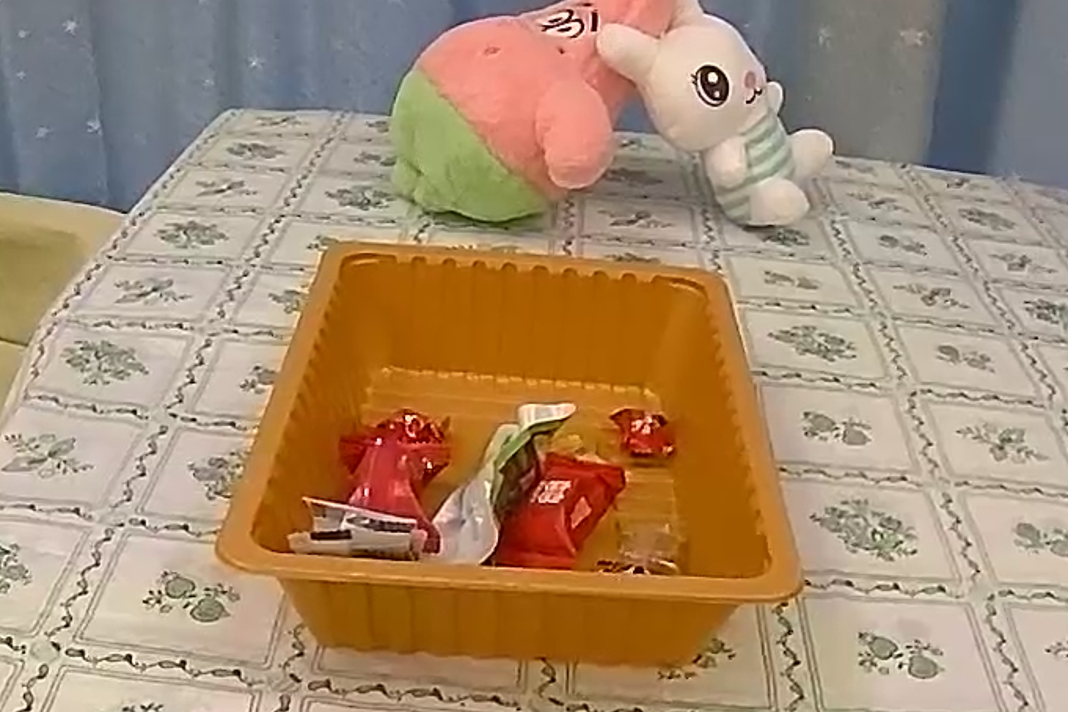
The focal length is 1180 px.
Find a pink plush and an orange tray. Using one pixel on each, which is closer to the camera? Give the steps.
Pink plush: at (534, 101), depth ~ 74.1 cm
Orange tray: at (465, 335), depth ~ 63.7 cm
Depths: 63.7 < 74.1
Answer: orange tray
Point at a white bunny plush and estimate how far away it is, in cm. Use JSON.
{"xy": [709, 95], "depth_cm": 77.6}
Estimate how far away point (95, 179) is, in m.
1.382
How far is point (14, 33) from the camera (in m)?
1.284
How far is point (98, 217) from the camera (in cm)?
123.0
